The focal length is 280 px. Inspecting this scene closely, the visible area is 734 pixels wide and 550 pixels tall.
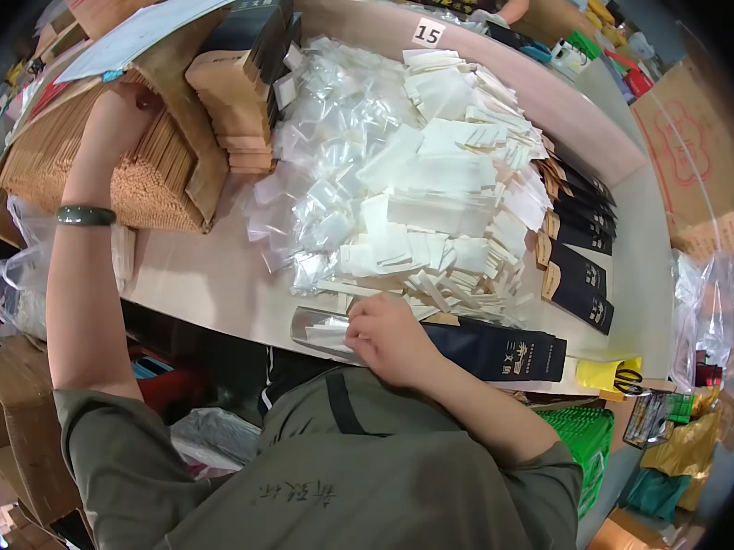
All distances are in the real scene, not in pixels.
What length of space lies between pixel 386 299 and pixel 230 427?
699 mm

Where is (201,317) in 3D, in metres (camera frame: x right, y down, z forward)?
(-0.269, 0.066, 0.400)

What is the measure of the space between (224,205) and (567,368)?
756 millimetres

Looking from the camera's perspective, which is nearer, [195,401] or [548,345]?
[548,345]

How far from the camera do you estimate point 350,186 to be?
0.413 metres

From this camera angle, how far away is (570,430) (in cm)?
56.9

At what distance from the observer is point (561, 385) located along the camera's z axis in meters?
0.462

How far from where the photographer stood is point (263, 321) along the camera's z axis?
41.4 cm

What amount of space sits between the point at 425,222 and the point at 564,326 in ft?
1.260

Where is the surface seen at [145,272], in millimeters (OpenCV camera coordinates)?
(-398, -11, 396)

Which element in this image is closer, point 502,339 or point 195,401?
point 502,339

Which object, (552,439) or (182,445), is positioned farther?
(182,445)

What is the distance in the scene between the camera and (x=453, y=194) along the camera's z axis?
35.7cm

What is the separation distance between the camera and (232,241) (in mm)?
425

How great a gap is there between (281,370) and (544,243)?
0.567m

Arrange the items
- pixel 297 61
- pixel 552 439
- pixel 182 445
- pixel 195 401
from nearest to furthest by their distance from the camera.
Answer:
pixel 552 439, pixel 297 61, pixel 182 445, pixel 195 401

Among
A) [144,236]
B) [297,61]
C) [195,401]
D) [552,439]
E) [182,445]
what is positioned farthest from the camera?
[195,401]

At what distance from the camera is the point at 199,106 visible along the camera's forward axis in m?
0.267

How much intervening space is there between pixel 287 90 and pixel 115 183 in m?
0.284

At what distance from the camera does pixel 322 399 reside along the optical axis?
1.126 ft

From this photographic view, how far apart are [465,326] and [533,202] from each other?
0.266 metres

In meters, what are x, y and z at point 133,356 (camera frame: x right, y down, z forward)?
(-0.829, 0.279, 0.718)

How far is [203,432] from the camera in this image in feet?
1.917
